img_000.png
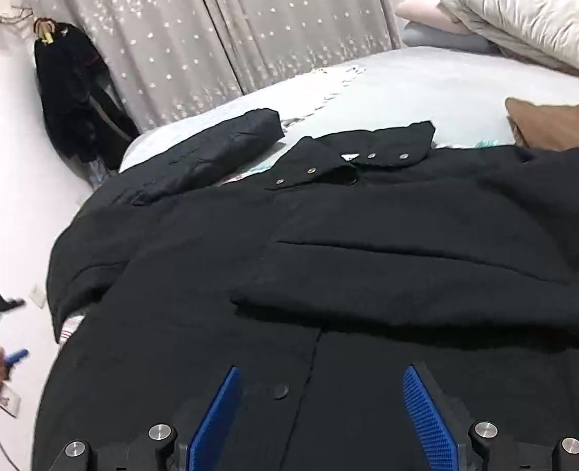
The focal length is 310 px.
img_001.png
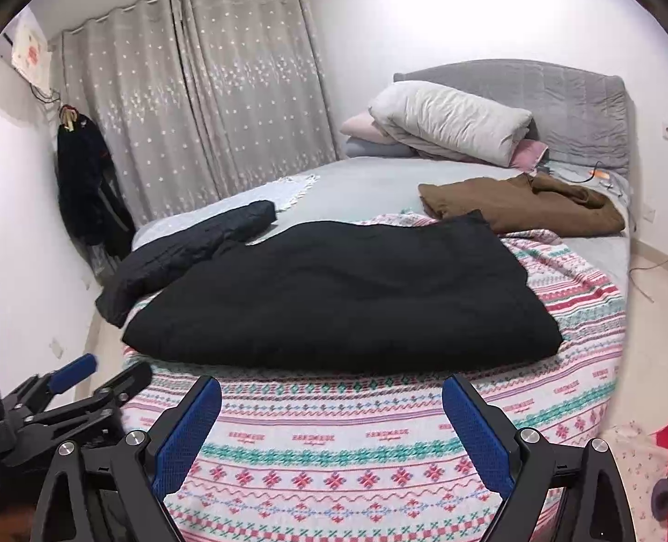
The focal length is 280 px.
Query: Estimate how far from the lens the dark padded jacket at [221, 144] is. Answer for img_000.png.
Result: 57.0 cm.
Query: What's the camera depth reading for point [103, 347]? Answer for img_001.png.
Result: 119.4 cm.
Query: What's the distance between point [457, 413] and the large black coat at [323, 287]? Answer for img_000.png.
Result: 18.3 cm.
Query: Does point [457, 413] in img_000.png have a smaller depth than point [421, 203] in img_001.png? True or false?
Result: True.
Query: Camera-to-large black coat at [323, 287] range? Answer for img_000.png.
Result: 25.3 cm.
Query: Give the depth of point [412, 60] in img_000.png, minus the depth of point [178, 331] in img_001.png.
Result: 70.3 cm.
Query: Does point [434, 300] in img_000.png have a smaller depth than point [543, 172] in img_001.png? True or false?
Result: True.
